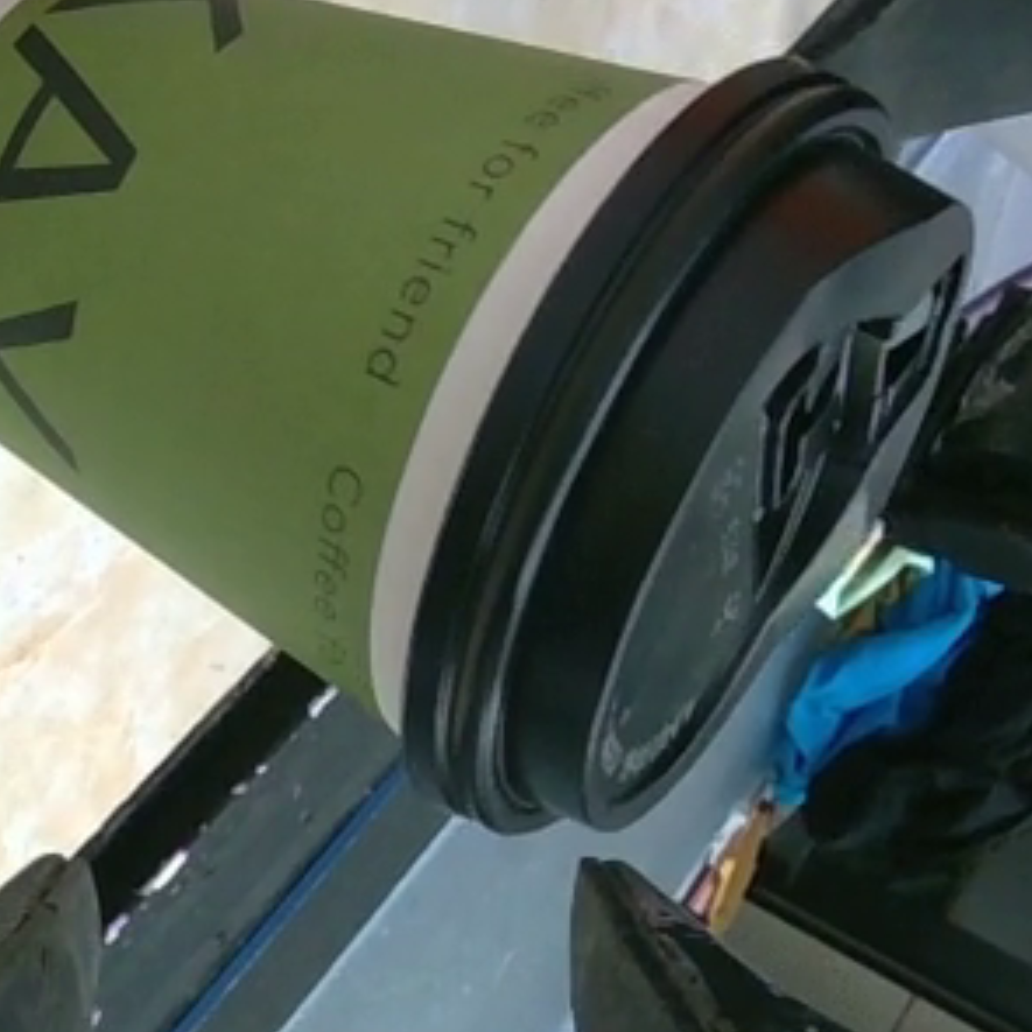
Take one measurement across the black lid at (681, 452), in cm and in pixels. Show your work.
Real size ≈ 8.2 cm
Edge pixels: (477, 816), (873, 112)
Size in the image = sqrt((873 - 477)^2 + (816 - 112)^2) = 808 px
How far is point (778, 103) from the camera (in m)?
0.143
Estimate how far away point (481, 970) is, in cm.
61.7
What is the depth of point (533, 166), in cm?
14.4
